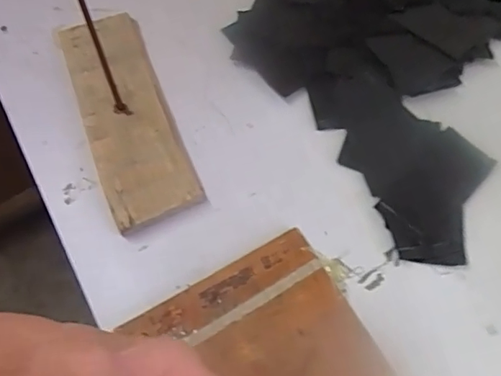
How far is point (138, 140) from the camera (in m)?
0.533
